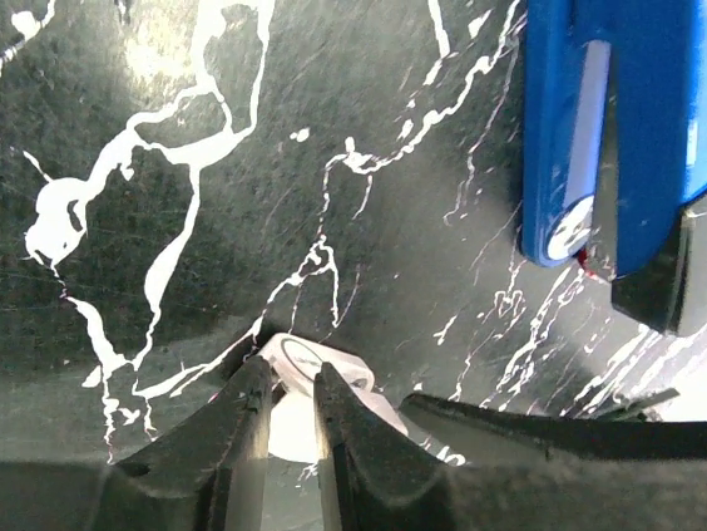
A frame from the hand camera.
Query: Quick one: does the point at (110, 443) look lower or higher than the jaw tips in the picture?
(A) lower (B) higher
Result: A
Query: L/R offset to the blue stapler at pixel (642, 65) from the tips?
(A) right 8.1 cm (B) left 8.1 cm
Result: A
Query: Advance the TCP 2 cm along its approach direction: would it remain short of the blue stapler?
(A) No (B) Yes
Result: B
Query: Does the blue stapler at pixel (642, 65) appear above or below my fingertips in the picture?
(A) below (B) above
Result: B
